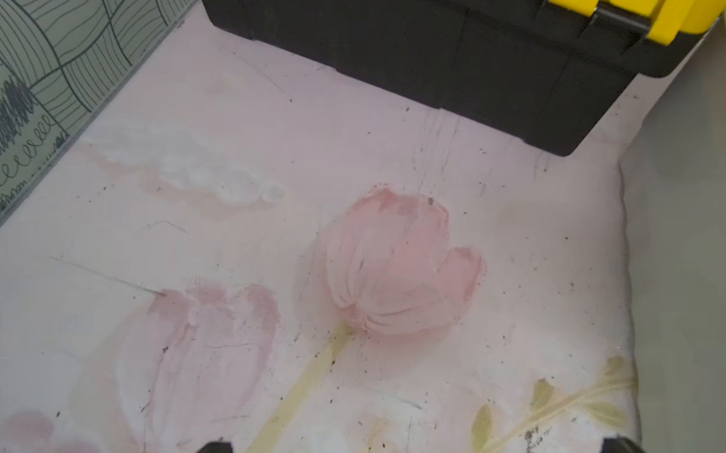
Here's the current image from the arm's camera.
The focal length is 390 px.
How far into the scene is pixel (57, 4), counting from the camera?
Depth: 33.0 cm.
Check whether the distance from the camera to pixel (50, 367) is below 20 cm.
no
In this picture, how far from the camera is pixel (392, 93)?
Pixel (392, 93) sits about 33.8 cm away.
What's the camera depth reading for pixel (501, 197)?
The depth is 29.4 cm.
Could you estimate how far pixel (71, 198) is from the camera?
About 29.2 cm.
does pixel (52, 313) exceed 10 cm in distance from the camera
yes
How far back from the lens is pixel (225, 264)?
It's roughly 27.1 cm from the lens.
